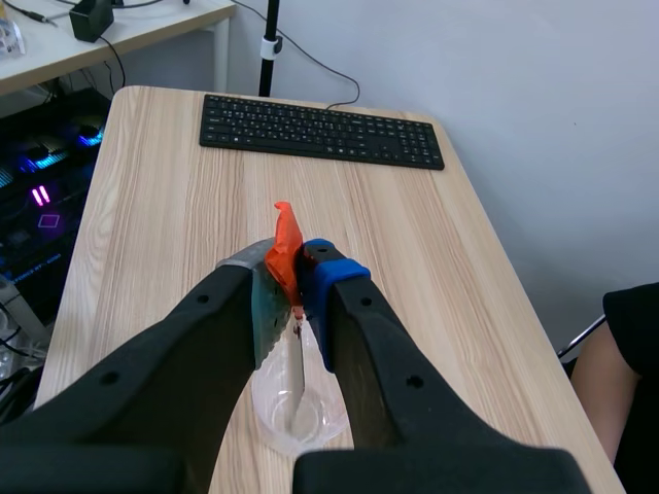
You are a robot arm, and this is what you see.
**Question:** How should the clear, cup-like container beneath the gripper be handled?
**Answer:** Gently, keeping it upright

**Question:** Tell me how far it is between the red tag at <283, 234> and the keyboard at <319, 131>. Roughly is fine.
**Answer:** approximately 24 inches

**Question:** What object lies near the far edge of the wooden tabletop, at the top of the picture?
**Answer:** A black keyboard

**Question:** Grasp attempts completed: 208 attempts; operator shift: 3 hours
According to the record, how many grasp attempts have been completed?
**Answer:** 208 attempts

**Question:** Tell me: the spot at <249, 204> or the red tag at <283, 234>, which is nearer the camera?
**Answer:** the red tag at <283, 234>

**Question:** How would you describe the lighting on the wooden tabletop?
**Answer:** Bright and fairly even

